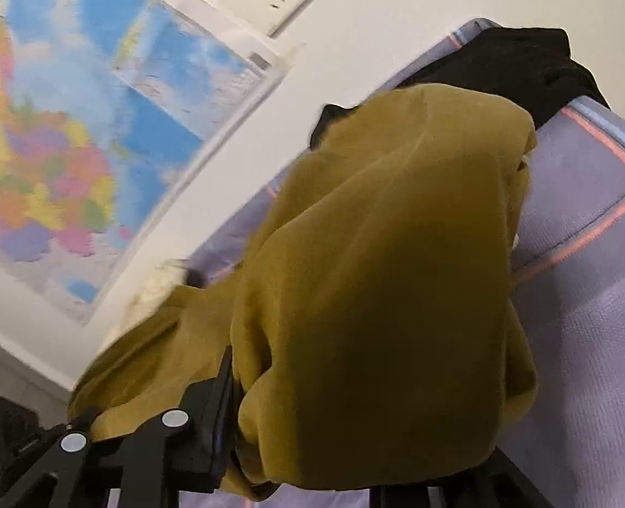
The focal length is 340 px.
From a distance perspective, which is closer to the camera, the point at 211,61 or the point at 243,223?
the point at 211,61

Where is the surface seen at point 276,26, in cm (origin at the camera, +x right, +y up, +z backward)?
(-3.3, 26.8, -32.6)

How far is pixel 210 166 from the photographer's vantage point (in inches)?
18.17

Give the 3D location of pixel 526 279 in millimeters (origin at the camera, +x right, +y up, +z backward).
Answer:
(112, -12, -149)

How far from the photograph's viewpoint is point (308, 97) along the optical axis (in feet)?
1.292

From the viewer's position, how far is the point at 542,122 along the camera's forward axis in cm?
17.9

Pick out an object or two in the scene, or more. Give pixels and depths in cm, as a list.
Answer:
- black garment [517, 67]: 19.9 cm
- wall map [77, 105]: 37.8 cm

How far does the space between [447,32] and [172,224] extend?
51.0 centimetres

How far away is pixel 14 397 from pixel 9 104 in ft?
4.634

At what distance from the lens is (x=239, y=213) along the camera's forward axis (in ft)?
1.613

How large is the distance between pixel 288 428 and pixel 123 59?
47.6cm

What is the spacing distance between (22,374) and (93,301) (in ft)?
3.257

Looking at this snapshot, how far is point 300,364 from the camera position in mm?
66

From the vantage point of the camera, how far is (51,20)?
0.275 meters

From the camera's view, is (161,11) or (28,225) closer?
(161,11)

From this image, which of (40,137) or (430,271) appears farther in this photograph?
(40,137)

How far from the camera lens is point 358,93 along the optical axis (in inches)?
15.23

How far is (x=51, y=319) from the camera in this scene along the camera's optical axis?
2.558 ft
